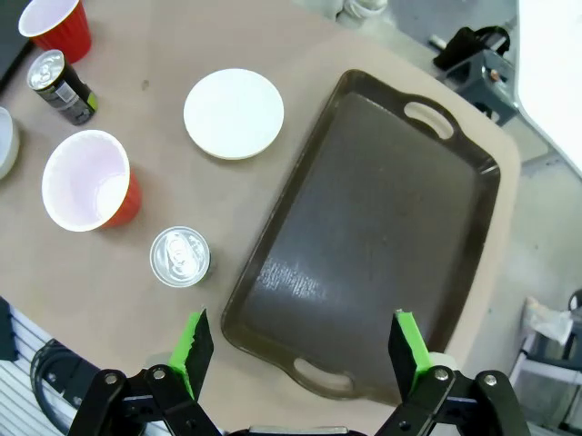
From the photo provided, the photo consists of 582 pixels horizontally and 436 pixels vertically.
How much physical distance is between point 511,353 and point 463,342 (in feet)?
3.888

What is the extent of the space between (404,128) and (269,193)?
0.209m

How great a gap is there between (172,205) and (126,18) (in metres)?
0.312

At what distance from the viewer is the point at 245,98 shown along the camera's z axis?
376mm

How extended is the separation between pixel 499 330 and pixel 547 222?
1.964 ft

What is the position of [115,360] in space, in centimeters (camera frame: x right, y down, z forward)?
(-20.2, 15.6, 33.6)

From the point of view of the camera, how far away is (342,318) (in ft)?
1.206

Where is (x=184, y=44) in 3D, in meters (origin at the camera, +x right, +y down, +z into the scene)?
(-0.141, -0.255, 0.396)

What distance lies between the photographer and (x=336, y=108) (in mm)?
417

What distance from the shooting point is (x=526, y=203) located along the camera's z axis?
1.267 meters

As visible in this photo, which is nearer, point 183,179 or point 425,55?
point 183,179

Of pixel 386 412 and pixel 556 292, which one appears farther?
pixel 556 292

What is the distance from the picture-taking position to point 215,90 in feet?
1.233

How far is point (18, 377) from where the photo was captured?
1.347 feet

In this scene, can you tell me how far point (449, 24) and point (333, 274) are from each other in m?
1.604

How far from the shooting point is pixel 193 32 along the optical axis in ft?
1.314

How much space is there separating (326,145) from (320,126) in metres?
0.026

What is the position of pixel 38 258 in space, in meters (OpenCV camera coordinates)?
(-0.315, 0.039, 0.340)

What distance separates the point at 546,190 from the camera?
4.223ft

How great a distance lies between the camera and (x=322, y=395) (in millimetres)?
344

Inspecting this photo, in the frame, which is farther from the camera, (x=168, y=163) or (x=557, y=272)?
(x=557, y=272)
